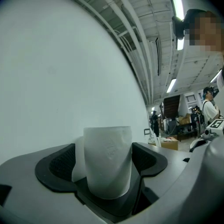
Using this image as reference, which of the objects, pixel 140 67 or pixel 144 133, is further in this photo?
pixel 140 67

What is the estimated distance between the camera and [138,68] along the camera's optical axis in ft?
5.01

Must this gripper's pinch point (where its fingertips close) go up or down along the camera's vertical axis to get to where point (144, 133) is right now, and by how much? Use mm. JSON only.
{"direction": "down", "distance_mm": 303}

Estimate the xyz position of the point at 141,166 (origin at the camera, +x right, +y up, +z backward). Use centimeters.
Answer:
(4.3, -7.4, -7.5)

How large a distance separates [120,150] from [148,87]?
109.89 inches

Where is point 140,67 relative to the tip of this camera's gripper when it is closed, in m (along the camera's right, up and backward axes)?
(0.781, 1.185, -1.387)

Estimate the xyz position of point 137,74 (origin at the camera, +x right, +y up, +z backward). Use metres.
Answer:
(0.678, 0.969, -1.571)

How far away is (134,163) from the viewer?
0.09 metres

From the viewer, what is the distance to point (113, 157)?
85 millimetres

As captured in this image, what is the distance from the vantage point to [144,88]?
8.299 feet

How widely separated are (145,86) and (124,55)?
169.7 cm

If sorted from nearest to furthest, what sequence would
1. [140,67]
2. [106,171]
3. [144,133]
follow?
[106,171]
[144,133]
[140,67]

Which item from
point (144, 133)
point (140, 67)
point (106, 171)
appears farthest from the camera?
point (140, 67)

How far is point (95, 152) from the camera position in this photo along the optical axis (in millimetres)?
84

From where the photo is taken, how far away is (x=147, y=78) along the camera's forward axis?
70.87 inches

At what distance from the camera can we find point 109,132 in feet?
0.29

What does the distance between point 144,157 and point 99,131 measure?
0.231 feet

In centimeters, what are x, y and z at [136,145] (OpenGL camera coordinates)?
(4.1, -5.4, -10.0)

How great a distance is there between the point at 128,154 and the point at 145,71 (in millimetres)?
2001

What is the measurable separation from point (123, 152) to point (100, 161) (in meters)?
0.04

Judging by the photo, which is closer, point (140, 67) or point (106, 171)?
point (106, 171)

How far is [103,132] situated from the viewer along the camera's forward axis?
87mm

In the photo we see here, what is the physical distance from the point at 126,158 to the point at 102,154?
4.3cm

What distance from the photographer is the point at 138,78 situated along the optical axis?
172.3cm

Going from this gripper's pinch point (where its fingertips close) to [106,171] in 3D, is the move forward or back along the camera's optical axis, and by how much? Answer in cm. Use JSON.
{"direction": "back", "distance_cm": 2.9}
